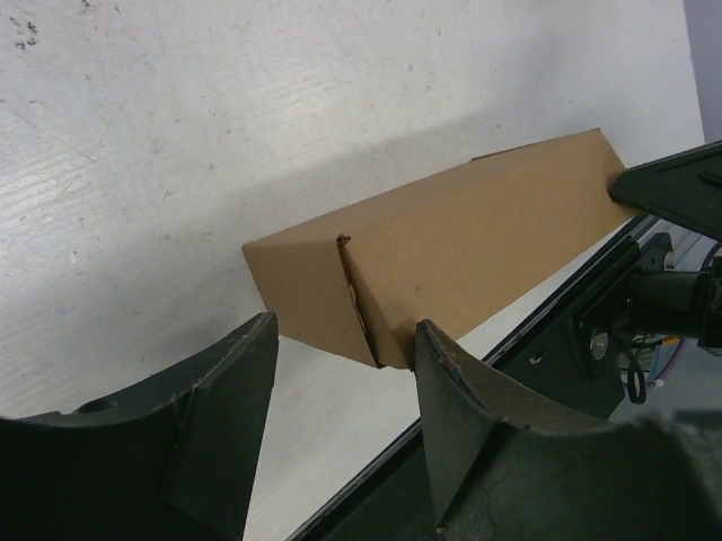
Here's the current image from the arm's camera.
[INFO] real distance the white tabletop at (226,114) to the paper box at (451,255) (centimeters): 13.1
[INFO] the paper box at (451,255) depth from viewpoint (centimeters): 16.7
[INFO] dist pixel (483,280) to pixel (226,360) (centimeters): 10.7
[INFO] the white tabletop at (226,114) z distance from camera (centimeters): 21.4
[INFO] pixel (159,487)–pixel (146,184) distance (centimeters): 16.2
[INFO] camera-to-pixel (226,360) distance (centimeters): 10.1
[INFO] closer to viewer pixel (90,370) vs pixel (159,487): pixel (159,487)
[INFO] pixel (316,521) camera range (centimeters): 25.2
